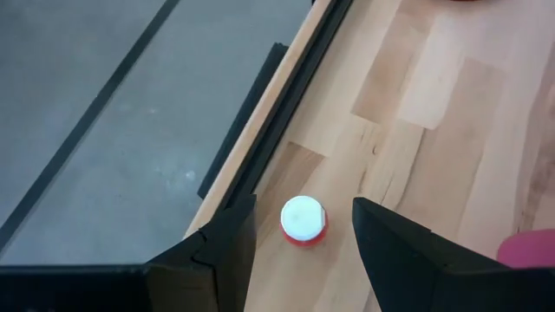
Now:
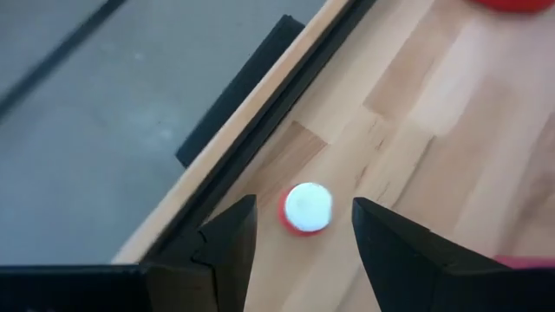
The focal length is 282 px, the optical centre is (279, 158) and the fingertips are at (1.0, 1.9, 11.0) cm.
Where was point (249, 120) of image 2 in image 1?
[250, 145]
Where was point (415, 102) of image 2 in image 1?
[401, 100]
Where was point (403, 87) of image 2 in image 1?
[387, 88]
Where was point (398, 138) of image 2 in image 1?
[390, 138]
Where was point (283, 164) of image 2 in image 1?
[286, 183]
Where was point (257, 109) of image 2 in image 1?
[256, 134]
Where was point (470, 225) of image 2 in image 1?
[480, 209]
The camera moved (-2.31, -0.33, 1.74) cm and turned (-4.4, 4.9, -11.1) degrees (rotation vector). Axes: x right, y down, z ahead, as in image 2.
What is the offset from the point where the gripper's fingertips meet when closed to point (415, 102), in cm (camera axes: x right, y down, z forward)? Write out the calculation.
Match in image 1: (401, 100)
Lens distortion: small
Without the rotation = (401, 100) rotated by (4.4, -4.9, 11.1) degrees = (386, 102)
Parallax in x = 386 - 415 = -29 px
Pixels from centre = 386 - 279 = 107 px
Depth = (focal length * move right - pixels from centre * move ahead) / parallax = (282 * (-2.31) - 107 * 1.74) / (-29) = (-651.42 - 186.18) / (-29) = -837.6 / (-29) = 28.9 cm
Right of the camera ≈ 14.1 cm
Down from the camera ≈ -5.8 cm
Offset = (right, down, depth) - fingertips = (14.1, -5.8, 28.9) - (1.0, 1.9, 11.0) = (13.1, -7.7, 17.9) cm
Would closing now pinch that exact spot? no
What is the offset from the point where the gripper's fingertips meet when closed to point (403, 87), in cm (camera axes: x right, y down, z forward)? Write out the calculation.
Match in image 1: (387, 88)
Lens distortion: small
Without the rotation = (387, 88) rotated by (4.4, -4.9, 11.1) degrees = (375, 87)
Parallax in x = 375 - 403 = -28 px
Pixels from centre = 375 - 279 = 96 px
Depth = (focal length * move right - pixels from centre * move ahead) / parallax = (282 * (-2.31) - 96 * 1.74) / (-28) = (-651.42 - 167.04) / (-28) = -818.46 / (-28) = 29.2 cm
Right of the camera ≈ 12.9 cm
Down from the camera ≈ -7.5 cm
Offset = (right, down, depth) - fingertips = (12.9, -7.5, 29.2) - (1.0, 1.9, 11.0) = (11.9, -9.4, 18.2) cm
Would closing now pinch that exact spot? no
